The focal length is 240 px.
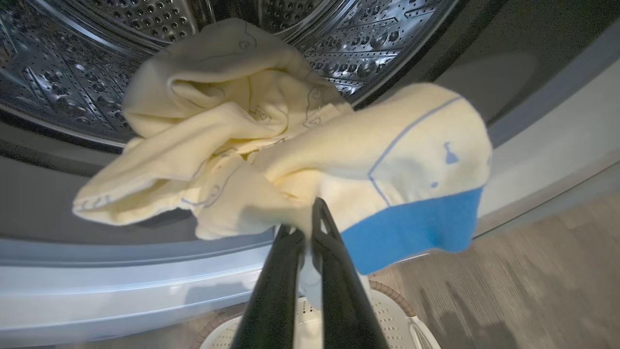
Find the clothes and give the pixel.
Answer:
(271,141)

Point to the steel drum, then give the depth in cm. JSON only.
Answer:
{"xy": [63, 68], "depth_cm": 21.6}

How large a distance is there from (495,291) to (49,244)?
2.225 ft

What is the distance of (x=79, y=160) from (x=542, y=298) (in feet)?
2.58

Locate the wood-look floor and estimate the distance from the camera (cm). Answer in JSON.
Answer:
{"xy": [533, 291], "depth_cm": 48.0}

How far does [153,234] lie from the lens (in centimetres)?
15.7

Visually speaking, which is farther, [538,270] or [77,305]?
[538,270]

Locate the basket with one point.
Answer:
[392,315]

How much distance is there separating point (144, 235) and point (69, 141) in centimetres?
9.9

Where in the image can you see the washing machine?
(97, 286)

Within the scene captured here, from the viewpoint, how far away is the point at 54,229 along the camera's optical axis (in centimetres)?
12.5

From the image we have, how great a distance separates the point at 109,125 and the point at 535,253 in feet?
2.75

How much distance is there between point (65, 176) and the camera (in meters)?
0.15

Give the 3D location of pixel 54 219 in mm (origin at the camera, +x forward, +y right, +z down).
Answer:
(128, -146, 29)

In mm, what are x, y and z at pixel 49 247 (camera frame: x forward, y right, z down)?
(118, -138, 42)

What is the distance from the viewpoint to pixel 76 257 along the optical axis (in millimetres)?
127

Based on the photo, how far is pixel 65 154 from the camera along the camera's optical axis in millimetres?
160

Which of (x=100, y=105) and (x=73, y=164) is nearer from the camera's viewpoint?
(x=73, y=164)

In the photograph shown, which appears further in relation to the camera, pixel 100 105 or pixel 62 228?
pixel 100 105

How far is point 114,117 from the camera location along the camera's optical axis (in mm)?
236

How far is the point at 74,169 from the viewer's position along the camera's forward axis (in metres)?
0.16

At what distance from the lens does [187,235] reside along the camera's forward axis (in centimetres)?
16.6
